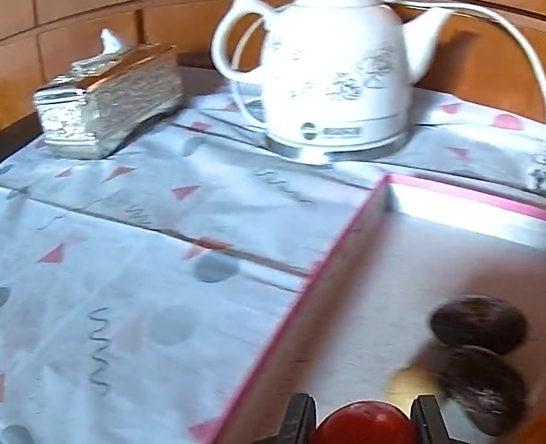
Find out if the spot at (x=386, y=152) is farther than 20 inches from the camera
Return a boolean.

False

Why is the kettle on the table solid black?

It isn't; it's white with a floral pattern.

Estimate the distance between the camera and the pink-rimmed tray @ (x=505, y=210).

10.5 inches.

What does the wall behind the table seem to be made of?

It seems to be made of wood.

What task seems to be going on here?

The gripper seems to be moving a round red object into or out of a shallow box.

